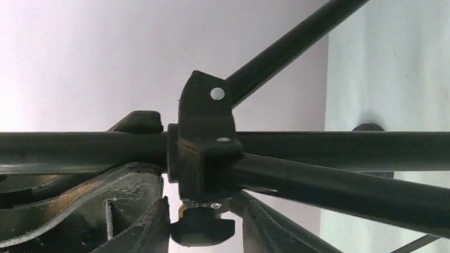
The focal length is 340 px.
> The thin tripod brace near (410, 250): left or right of the hand?
Right.
> How far forward until the jaws are level with the thin tripod brace near (410, 250)?
7.9 centimeters.
> I need the distance between the fingertips and the small black knob near (202, 230).
1.4 centimeters.
